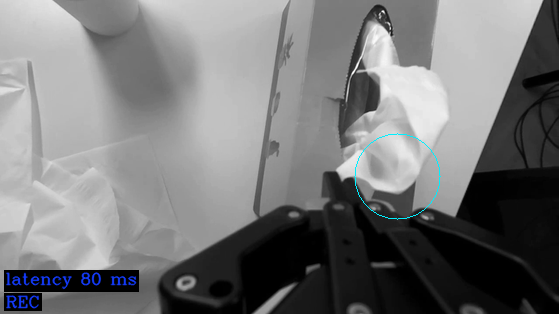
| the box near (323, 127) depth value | 25.5 centimetres |
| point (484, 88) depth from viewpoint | 45.6 centimetres |
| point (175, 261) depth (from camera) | 29.6 centimetres |
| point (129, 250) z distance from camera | 27.2 centimetres |
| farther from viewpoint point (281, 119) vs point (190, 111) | Point (190, 111) |
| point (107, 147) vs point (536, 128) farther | Point (536, 128) |
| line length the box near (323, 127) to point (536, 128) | 164.5 centimetres |
